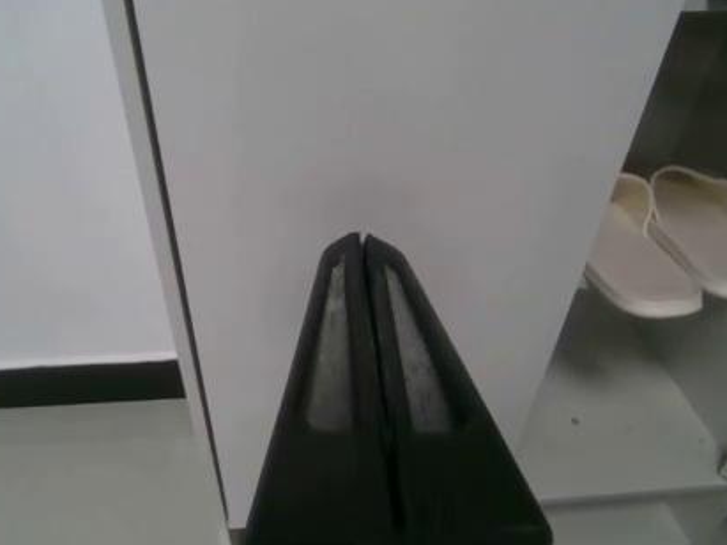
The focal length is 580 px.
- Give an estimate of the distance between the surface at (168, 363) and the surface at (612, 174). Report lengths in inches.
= 20.6
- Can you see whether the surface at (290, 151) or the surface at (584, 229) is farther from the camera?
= surface at (584, 229)
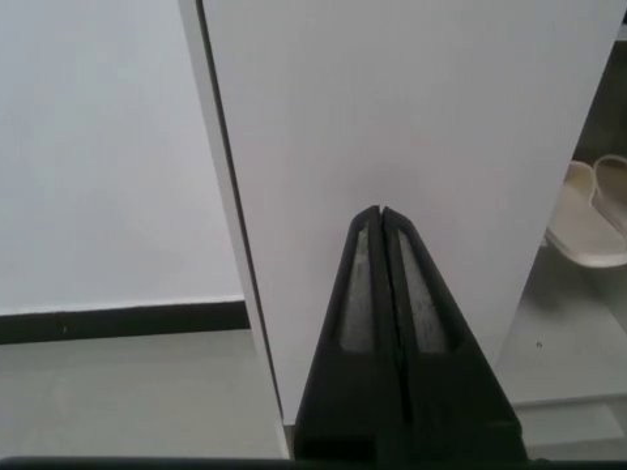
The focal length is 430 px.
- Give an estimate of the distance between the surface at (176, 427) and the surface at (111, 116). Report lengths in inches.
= 16.4
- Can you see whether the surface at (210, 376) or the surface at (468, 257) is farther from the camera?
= surface at (210, 376)
